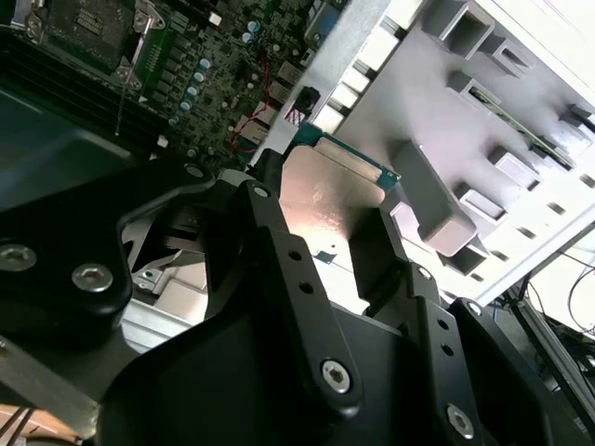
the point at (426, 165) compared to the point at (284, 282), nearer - The point at (284, 282).
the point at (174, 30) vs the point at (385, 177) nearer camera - The point at (385, 177).
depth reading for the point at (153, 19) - 28.8 cm.
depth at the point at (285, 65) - 29.3 cm.
